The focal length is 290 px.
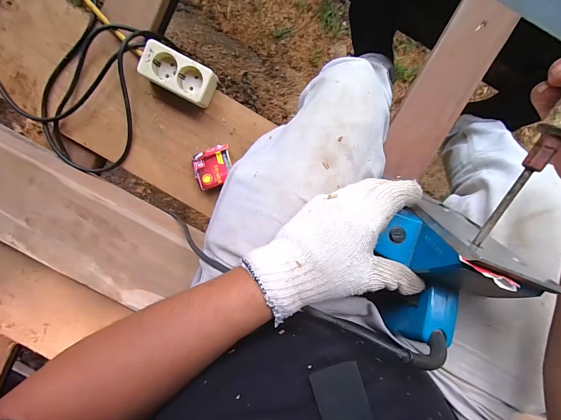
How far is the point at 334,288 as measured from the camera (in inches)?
9.78

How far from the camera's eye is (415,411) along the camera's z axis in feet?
0.698

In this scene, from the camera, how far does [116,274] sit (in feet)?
1.526

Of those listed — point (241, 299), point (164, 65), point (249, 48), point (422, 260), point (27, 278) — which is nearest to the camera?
point (241, 299)

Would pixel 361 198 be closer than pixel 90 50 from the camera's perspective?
Yes

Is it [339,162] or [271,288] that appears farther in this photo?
[339,162]

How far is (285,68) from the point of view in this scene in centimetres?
136.7

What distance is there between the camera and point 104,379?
0.216 metres

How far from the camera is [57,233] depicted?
46.6 centimetres

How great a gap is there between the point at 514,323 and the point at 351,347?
0.636 ft

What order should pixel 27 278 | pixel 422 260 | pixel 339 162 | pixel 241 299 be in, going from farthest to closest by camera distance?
pixel 27 278 > pixel 339 162 > pixel 422 260 > pixel 241 299

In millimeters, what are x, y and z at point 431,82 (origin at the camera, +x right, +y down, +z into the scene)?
(244, -206, 471)

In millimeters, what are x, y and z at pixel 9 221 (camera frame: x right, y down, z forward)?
(-434, 19, 467)

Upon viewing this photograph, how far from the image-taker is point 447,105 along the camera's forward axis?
47.6 cm

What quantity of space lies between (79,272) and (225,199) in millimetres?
303

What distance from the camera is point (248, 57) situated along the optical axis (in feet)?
4.493

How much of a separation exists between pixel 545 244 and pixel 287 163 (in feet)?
0.960

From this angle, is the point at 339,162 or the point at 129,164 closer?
the point at 339,162

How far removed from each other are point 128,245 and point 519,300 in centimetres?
51.3

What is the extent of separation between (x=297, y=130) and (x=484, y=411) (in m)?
0.359

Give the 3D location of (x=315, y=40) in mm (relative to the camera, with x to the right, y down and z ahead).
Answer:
(160, -788, 1357)

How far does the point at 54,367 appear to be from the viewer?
0.713ft

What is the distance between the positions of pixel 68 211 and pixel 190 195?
18.3 centimetres
